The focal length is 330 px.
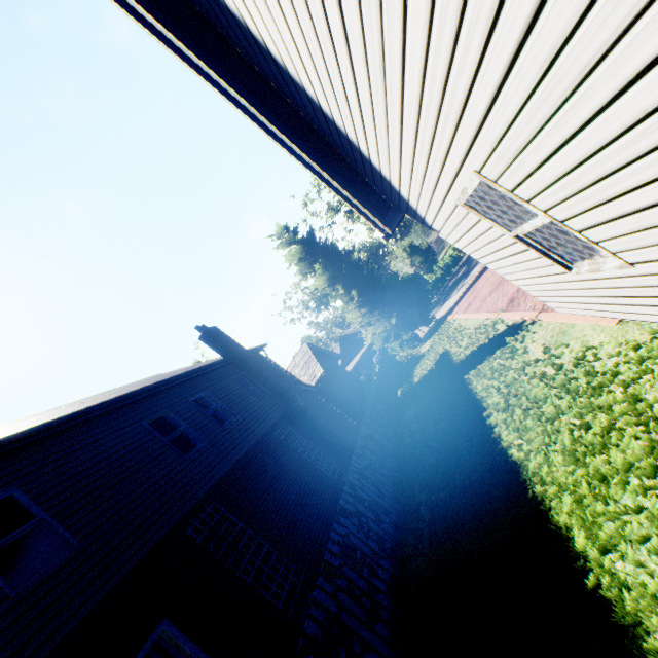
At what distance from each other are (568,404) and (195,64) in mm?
5732

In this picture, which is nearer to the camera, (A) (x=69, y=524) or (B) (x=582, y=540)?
(B) (x=582, y=540)

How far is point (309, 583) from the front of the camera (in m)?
7.60

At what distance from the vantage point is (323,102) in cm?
367

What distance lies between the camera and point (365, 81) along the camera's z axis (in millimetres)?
2744

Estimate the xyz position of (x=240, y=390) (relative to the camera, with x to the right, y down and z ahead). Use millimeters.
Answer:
(-3561, 2449, 13172)

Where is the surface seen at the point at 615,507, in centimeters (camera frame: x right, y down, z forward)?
(221, 138, 254)

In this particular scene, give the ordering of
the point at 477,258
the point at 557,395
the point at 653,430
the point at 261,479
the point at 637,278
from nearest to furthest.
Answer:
the point at 653,430
the point at 637,278
the point at 557,395
the point at 477,258
the point at 261,479

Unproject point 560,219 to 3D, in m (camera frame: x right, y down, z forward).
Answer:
(2.00, -0.95, 2.84)

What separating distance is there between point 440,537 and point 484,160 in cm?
464

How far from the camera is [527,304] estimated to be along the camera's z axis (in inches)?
303

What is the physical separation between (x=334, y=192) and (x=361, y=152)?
102 centimetres

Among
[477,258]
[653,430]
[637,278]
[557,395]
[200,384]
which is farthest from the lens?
[200,384]

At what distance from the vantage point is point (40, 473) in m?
6.30

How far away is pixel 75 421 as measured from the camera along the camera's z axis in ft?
24.3

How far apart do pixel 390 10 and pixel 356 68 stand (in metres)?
0.82

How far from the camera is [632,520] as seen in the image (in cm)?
242

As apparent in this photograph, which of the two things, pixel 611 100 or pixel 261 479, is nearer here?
pixel 611 100

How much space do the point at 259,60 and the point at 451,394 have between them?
7323mm

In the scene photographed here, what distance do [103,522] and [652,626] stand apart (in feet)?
25.3

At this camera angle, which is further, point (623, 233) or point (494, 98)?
point (623, 233)

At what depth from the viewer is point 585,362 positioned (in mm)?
4074

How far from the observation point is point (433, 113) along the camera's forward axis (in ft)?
8.41
